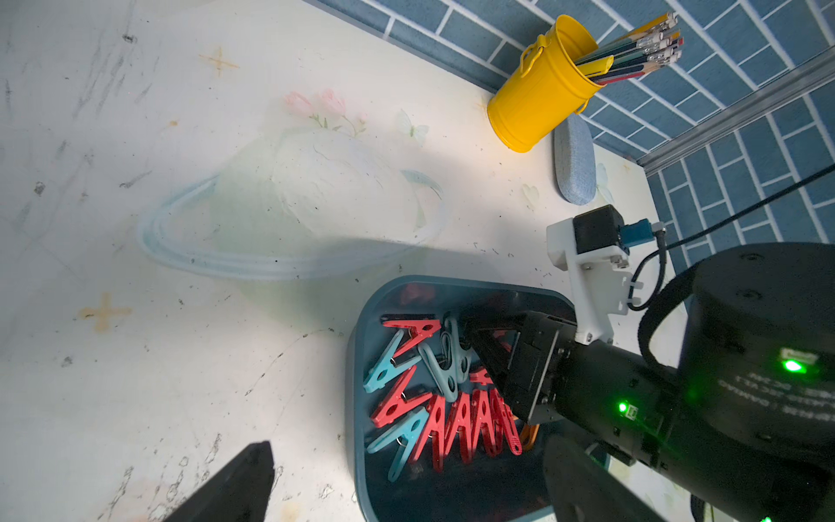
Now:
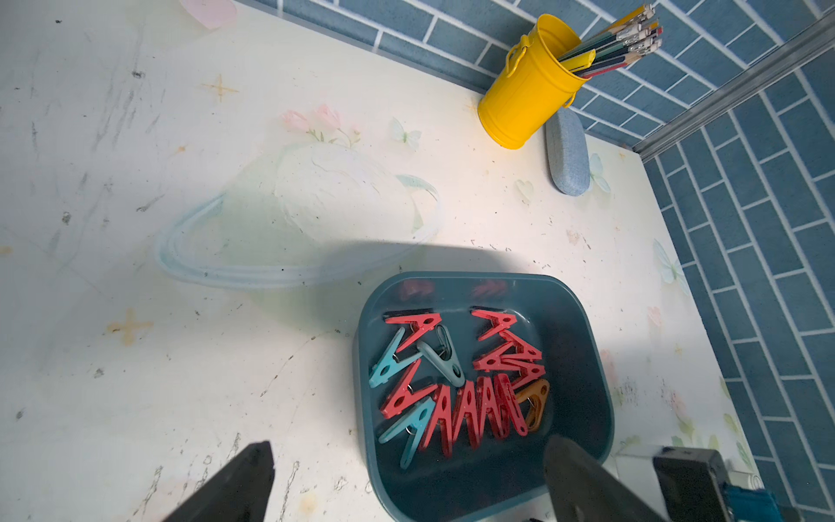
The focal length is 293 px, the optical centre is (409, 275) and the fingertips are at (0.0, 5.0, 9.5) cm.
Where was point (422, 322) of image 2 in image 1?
[421, 328]
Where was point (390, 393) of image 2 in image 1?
[383, 400]
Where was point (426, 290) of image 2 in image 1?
[427, 296]
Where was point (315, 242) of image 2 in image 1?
[313, 234]
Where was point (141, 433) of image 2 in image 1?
[111, 430]
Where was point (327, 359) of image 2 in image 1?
[319, 359]
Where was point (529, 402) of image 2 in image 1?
[524, 420]
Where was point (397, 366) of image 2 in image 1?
[393, 371]
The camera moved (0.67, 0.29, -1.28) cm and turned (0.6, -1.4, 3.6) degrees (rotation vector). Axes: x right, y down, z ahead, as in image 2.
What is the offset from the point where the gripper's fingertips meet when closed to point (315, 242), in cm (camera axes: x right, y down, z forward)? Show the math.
Same point in image 1: (313, 234)
Lens distortion: small
Without the rotation = (313, 234) rotated by (-0.6, 1.4, -3.6) degrees = (319, 243)
Shift in x = 319 - 315 = 4 px, too small to triangulate
Depth by eye ≈ 27.3 cm
Right of the camera = (x - centre x) * depth / focal length = (315 - 409) * 27.3 / 293 = -8.8 cm
Down from the camera = (y - centre y) * depth / focal length = (242 - 275) * 27.3 / 293 = -3.1 cm
Offset = (right, down, depth) - fingertips = (-8.8, -3.1, 27.3) - (0.0, 5.0, 9.5) = (-8.8, -8.1, 17.8) cm
If I closed now, would that point be between the fingertips? no
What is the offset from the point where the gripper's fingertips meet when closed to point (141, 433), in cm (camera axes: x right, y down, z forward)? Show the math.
Same point in image 1: (111, 430)
Lens distortion: small, but non-square pixels can throw off triangulation
Depth by eye ≈ 18.8 cm
Right of the camera ≈ -17.3 cm
Down from the camera ≈ 9.5 cm
Offset = (right, down, depth) - fingertips = (-17.3, 9.5, 18.8) - (0.0, 5.0, 9.5) = (-17.3, 4.5, 9.3) cm
If I closed now, would that point be between the fingertips? no
